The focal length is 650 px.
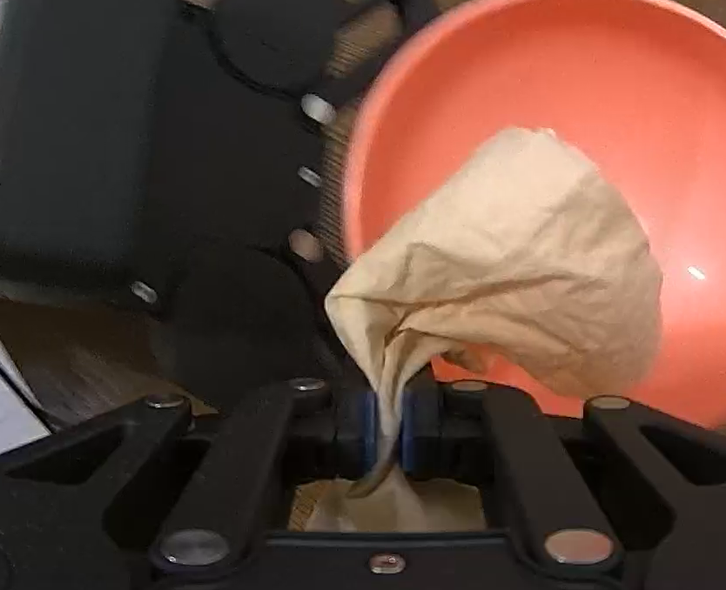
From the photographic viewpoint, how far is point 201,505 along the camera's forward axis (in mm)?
66

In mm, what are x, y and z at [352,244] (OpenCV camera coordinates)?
(-3, -13, 163)

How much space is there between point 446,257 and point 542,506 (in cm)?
5.0

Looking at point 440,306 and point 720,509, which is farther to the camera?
point 440,306

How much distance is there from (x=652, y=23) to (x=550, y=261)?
0.355ft

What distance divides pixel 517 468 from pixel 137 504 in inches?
1.75

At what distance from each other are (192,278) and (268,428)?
0.074 m

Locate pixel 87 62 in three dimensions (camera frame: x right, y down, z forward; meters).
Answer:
(-0.045, -0.036, 0.093)

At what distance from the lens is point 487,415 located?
0.301 feet

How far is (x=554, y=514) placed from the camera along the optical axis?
0.207ft

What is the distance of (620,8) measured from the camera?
0.538ft

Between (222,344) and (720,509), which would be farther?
(222,344)

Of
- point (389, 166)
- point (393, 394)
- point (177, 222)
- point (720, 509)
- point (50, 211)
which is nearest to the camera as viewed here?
point (720, 509)

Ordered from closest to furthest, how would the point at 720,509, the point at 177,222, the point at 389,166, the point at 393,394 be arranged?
the point at 720,509, the point at 393,394, the point at 177,222, the point at 389,166

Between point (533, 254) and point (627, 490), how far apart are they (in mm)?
44

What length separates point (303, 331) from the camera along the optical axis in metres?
0.162

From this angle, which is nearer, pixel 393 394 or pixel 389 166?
pixel 393 394

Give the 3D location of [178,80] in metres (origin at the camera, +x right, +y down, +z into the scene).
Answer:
(-0.046, -0.052, 0.150)

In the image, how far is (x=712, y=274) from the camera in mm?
181

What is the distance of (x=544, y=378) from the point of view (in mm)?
120

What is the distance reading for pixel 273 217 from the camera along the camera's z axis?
0.160 metres

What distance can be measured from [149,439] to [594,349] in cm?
7.8

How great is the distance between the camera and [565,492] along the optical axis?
6.7cm
